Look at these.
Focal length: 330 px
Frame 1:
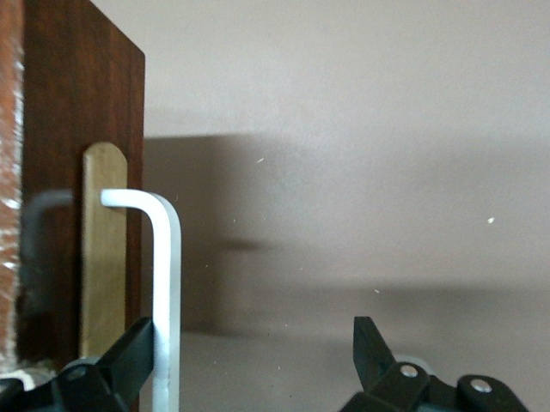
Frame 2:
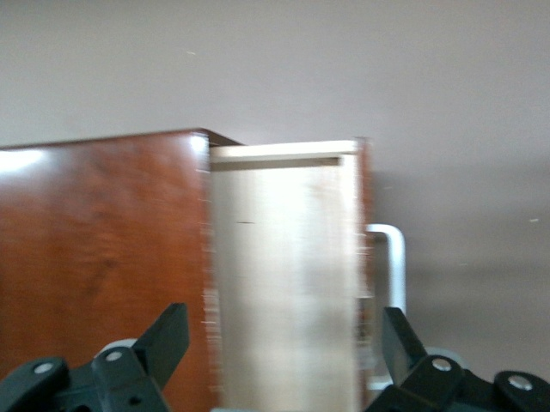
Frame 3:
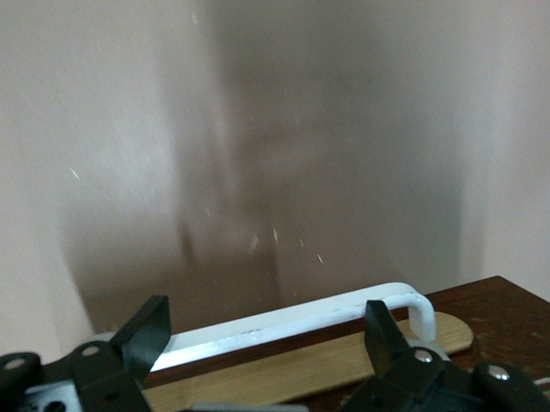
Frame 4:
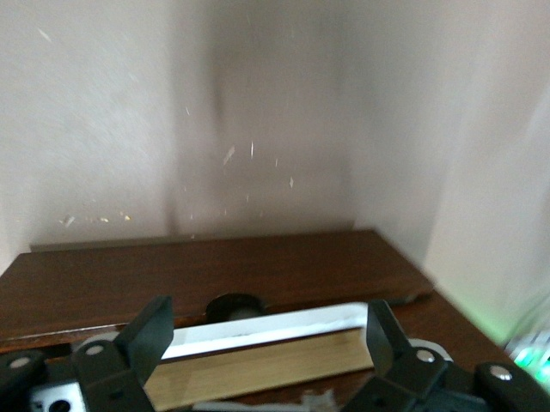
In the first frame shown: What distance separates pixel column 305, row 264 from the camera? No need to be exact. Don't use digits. Twenty-seven centimetres
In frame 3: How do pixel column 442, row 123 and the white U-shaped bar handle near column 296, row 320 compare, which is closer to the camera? The white U-shaped bar handle near column 296, row 320
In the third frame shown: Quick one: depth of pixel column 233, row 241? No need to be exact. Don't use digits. Twenty-nine centimetres
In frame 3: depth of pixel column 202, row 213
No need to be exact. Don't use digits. Twenty-eight centimetres
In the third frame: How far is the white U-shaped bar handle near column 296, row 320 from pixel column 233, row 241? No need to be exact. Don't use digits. Fourteen centimetres
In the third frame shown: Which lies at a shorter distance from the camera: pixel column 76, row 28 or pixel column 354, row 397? Pixel column 354, row 397
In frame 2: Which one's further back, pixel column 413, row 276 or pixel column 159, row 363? Pixel column 413, row 276
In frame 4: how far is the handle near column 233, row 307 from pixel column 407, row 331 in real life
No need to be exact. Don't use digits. Twelve centimetres
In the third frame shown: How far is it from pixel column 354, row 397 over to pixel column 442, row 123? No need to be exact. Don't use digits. Twenty-eight centimetres
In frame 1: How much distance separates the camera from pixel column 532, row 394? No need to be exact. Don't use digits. Twenty-five centimetres
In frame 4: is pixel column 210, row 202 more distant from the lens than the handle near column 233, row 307 Yes
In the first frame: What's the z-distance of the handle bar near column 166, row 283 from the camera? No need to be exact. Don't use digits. Fourteen centimetres
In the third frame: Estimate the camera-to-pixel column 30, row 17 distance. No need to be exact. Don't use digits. Twenty-one centimetres
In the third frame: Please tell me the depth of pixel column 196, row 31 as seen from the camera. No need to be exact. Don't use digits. Twenty-three centimetres
